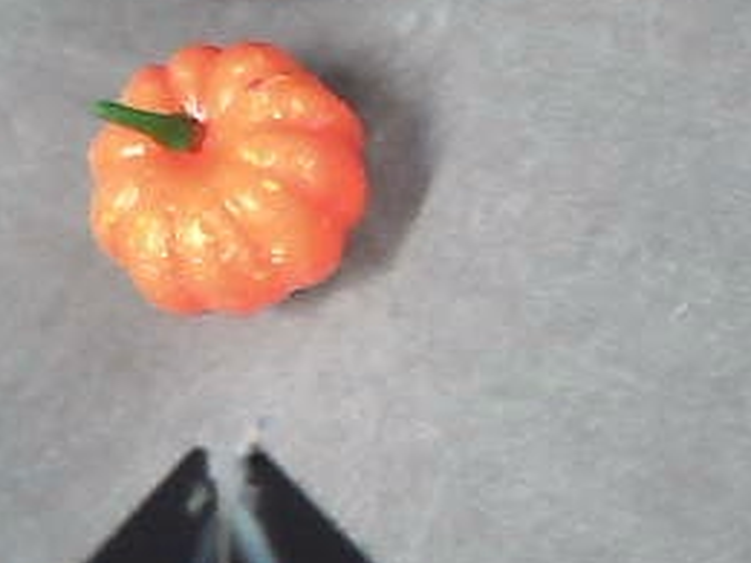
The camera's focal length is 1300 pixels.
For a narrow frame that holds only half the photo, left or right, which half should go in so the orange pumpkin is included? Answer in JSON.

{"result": "left"}

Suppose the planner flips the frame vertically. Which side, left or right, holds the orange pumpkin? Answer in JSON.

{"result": "left"}

